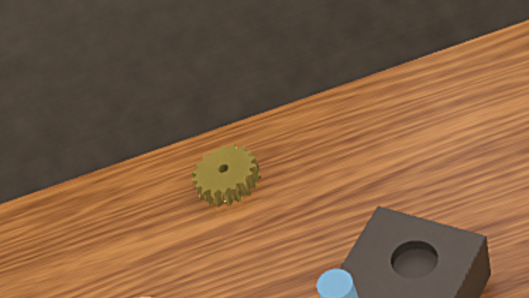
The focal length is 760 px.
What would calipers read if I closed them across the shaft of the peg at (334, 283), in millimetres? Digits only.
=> 15
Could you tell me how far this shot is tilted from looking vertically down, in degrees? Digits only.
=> 48
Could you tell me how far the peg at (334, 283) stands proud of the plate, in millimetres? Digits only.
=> 60
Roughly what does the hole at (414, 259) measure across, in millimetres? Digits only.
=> 23
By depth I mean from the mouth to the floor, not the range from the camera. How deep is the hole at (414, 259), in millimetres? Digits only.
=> 7
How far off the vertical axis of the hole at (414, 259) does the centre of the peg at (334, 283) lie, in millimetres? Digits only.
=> 60
